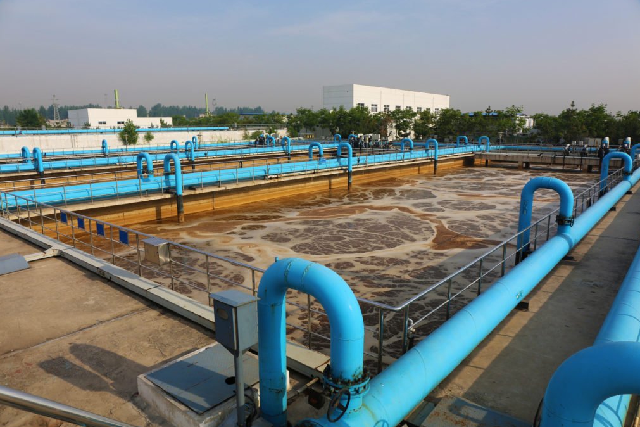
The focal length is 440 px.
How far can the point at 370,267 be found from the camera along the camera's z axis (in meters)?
15.0

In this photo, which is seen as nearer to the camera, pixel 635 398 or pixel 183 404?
pixel 183 404

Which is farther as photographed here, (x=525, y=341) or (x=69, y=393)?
(x=525, y=341)

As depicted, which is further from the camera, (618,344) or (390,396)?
(390,396)

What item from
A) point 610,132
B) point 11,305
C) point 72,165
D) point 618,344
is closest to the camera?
point 618,344

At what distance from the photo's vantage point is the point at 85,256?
31.5ft

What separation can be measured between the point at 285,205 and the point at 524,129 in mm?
48589

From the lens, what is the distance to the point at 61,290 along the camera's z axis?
803cm

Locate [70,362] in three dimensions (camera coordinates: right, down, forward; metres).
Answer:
(-3.22, 1.92, 5.69)

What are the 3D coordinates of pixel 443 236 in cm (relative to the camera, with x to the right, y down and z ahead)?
(530, 99, 1899)

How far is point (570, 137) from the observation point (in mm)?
54146

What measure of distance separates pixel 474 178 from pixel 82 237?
3022cm

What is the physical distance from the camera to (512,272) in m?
8.72

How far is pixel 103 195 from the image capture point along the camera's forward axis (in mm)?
19716

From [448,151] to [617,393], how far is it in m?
42.5

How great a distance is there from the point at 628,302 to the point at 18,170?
29.6m

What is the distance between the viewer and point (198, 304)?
723 cm

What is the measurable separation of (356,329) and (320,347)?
5.67 m

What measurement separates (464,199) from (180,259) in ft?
60.1

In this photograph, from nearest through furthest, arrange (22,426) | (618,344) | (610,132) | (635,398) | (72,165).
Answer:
(618,344)
(22,426)
(635,398)
(72,165)
(610,132)

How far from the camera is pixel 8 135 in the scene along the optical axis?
39.3 m

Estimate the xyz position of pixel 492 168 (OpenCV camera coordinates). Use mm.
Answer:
(17522, -4591, 44890)

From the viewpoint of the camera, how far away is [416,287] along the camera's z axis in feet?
43.2
